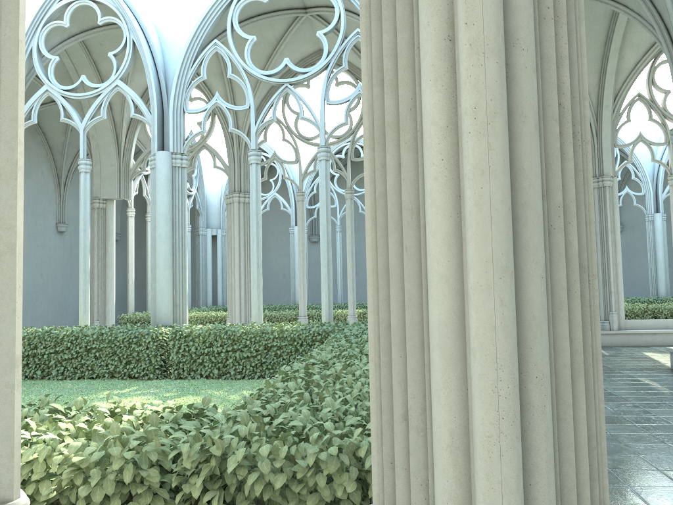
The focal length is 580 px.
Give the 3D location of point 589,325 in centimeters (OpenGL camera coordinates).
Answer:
(75, -22, -174)

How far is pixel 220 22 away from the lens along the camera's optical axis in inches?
451

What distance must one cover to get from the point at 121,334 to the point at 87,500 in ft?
25.4

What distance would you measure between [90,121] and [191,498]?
10.2 m

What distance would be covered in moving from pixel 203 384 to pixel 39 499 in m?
6.70

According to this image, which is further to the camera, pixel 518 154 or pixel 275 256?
pixel 275 256

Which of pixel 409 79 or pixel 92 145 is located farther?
pixel 92 145

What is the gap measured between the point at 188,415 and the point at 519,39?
2305mm

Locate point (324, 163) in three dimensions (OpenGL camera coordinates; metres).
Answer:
(-0.22, 1.60, -10.48)

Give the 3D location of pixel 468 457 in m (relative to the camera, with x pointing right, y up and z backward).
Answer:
(0.36, -0.56, -1.59)

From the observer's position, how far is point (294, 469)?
220 cm

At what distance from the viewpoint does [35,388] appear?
892 centimetres

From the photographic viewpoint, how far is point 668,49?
993cm

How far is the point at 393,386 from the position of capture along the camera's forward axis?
1.75 m

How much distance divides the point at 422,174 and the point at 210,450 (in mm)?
1365

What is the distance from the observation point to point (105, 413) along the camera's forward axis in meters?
2.97

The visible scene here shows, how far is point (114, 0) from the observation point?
11089 millimetres

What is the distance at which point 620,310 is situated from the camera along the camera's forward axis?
46.0 feet

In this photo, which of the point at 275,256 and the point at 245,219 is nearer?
the point at 245,219

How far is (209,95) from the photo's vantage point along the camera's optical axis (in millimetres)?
14971

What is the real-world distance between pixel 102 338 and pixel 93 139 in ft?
25.1

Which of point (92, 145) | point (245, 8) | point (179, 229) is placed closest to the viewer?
point (179, 229)

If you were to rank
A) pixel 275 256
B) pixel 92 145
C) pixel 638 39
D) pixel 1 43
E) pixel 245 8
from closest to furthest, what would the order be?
pixel 1 43 < pixel 245 8 < pixel 638 39 < pixel 92 145 < pixel 275 256
